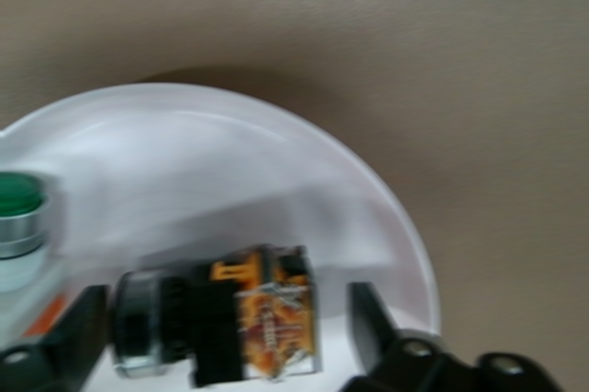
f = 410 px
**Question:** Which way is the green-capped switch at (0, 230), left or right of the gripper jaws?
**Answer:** left

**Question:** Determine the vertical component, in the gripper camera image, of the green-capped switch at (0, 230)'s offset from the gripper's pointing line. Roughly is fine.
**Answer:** 4 centimeters up

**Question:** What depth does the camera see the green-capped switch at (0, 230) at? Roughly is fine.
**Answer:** 13 centimeters

